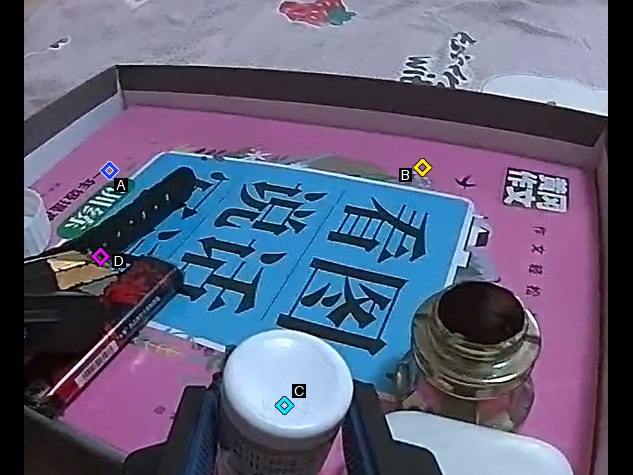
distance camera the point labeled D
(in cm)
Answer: 20.7cm
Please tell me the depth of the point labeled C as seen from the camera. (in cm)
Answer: 10.5cm
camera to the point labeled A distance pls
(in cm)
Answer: 28.7cm
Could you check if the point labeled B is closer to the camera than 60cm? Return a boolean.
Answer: true
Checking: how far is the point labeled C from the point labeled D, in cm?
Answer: 13.1cm
